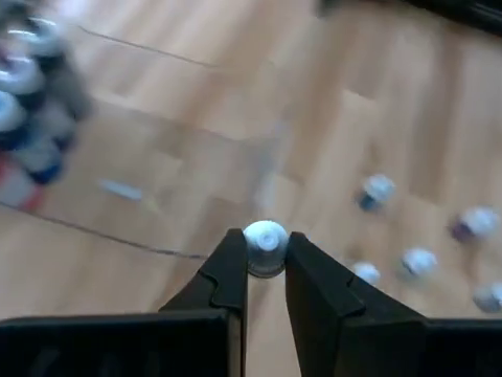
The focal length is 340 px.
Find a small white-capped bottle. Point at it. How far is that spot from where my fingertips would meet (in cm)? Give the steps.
Where the fingertips would meet: pixel (275, 251), depth ~ 11.0 cm
Small white-capped bottle: pixel (378, 193), depth ~ 31.3 cm
Ahead = object depth - fingertip depth = 31.3 - 11.0 = 20.3 cm
Right of the fingertips ~ 11.4 cm
Down from the fingertips ~ -1.8 cm
Distance = sqrt(ahead**2 + right**2 + down**2) = sqrt(20.3**2 + 11.4**2 + (-1.8)**2) = 23.4 cm
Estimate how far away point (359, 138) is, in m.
0.38
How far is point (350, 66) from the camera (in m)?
0.43
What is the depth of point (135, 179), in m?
0.34
